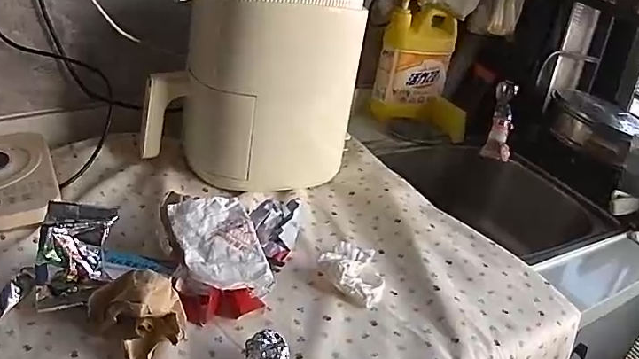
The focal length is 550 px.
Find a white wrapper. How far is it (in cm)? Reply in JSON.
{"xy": [221, 239], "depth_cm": 50.4}
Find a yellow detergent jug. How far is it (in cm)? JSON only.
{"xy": [416, 60], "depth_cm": 91.8}
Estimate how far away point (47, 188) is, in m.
0.560
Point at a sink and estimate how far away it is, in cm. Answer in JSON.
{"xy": [491, 199], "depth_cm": 98.6}
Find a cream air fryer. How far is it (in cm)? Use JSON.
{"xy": [270, 80], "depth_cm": 59.2}
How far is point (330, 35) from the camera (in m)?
0.591
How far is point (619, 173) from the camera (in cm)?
83.2
